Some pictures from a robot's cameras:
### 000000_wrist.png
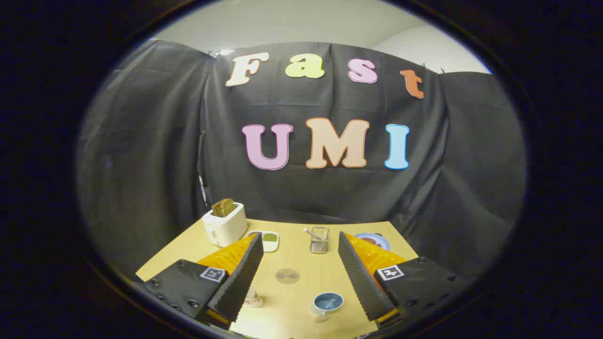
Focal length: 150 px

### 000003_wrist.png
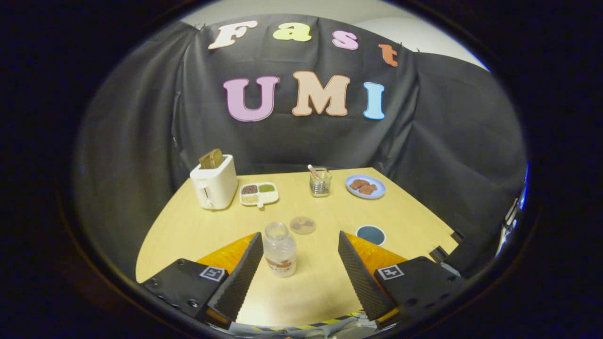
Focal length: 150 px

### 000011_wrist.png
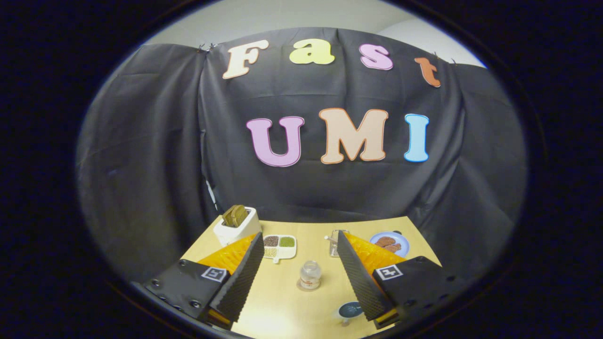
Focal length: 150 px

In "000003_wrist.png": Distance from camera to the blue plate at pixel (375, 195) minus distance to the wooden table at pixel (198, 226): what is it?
roughly 21.7 cm
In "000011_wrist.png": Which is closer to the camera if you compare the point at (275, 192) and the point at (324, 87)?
the point at (324, 87)
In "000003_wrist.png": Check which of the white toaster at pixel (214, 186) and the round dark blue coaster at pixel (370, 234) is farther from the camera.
the white toaster
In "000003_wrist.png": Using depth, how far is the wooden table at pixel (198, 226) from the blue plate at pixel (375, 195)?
roughly 69.6 cm
